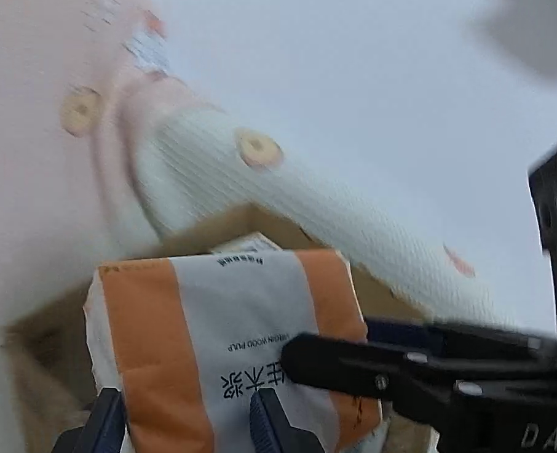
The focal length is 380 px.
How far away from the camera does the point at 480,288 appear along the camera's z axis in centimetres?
41.3

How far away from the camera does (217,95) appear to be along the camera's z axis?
0.503 m

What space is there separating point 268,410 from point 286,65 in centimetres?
45.9

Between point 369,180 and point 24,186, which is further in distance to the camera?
point 369,180

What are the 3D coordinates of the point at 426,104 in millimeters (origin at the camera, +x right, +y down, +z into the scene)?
(192, -157, 437)

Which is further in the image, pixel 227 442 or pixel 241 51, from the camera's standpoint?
pixel 241 51

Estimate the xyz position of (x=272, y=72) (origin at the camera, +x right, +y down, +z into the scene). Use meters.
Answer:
(0.001, -0.207, 0.481)

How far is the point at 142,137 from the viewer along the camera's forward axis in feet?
1.444

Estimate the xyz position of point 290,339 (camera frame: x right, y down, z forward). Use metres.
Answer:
(0.005, 0.043, 0.142)

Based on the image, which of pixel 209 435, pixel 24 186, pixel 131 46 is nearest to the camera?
pixel 209 435

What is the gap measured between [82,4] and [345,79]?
35.6 centimetres

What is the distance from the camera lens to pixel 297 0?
438mm

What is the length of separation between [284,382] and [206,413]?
1.33 inches

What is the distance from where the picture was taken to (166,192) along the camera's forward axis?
0.446m

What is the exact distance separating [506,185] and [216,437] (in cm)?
47.7

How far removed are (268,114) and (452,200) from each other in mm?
264

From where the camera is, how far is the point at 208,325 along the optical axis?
12.6 cm

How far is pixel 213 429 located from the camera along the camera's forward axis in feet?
0.376

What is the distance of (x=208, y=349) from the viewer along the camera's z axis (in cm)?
12.4

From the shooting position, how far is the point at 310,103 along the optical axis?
1.572 feet

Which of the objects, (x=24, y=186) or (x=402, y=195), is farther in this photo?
(x=402, y=195)

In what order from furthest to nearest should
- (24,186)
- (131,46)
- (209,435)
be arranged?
(131,46) > (24,186) > (209,435)

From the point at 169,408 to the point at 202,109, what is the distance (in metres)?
0.429
